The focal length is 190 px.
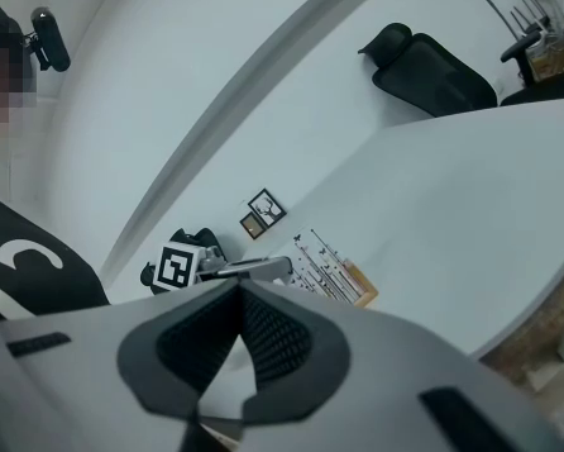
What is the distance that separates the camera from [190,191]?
3.602 ft

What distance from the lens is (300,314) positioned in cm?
8.1

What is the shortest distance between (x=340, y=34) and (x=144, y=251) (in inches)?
79.03

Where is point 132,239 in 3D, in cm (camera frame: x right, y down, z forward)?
(-124.2, 16.8, 133.6)

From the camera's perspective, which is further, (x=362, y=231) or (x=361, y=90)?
(x=361, y=90)

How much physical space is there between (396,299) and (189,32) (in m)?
1.314

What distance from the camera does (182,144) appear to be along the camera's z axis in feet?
2.922

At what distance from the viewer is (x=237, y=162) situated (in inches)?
39.42

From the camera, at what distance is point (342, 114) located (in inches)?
33.67

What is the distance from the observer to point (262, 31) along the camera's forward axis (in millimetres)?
606

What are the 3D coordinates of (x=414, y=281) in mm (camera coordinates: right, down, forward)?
(177, 79, 241)

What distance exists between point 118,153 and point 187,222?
0.676 meters

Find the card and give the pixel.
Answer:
(324, 261)

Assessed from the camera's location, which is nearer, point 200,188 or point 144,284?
point 200,188

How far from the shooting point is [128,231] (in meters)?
1.205

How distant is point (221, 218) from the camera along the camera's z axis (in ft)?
3.751

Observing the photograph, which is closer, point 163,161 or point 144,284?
point 163,161

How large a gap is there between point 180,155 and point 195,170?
0.131 metres
